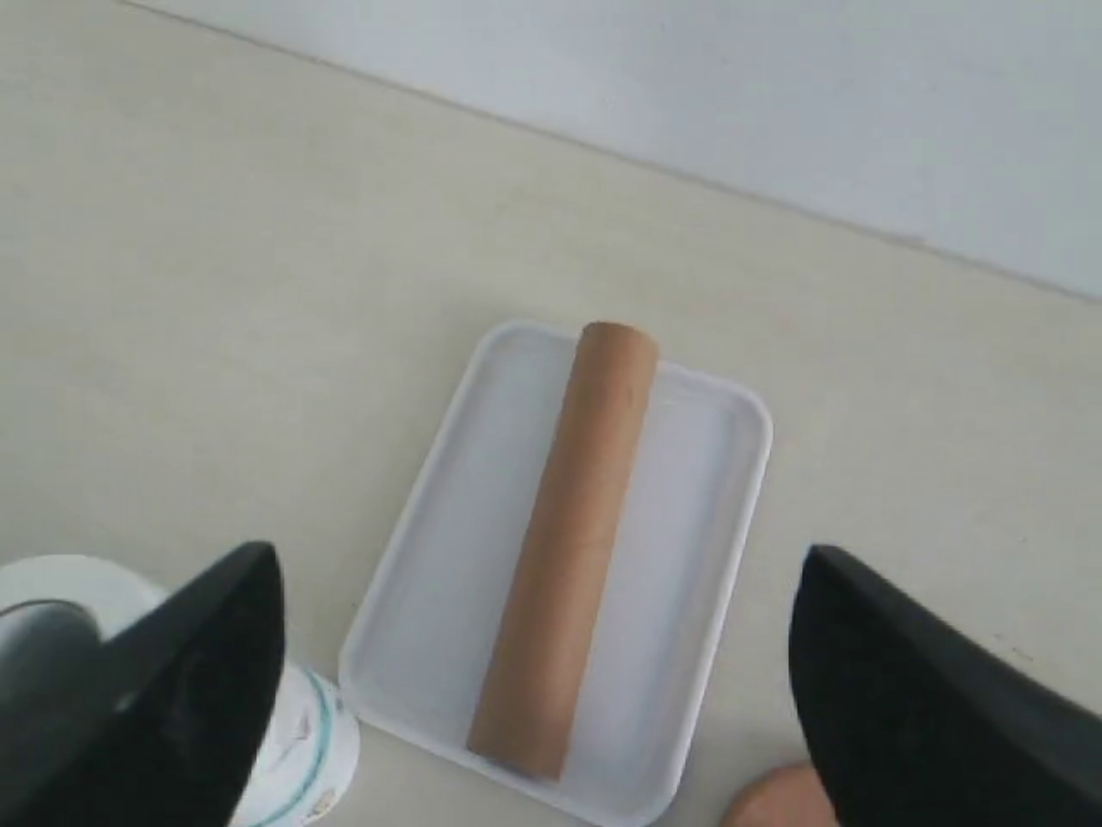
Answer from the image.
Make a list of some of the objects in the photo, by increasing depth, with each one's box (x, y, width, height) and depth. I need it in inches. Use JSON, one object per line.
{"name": "white tape roll", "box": [0, 555, 360, 272], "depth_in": 15.5}
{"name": "brown cylinder", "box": [468, 322, 190, 457], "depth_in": 16.9}
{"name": "white plastic tray", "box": [339, 322, 432, 505], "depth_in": 19.3}

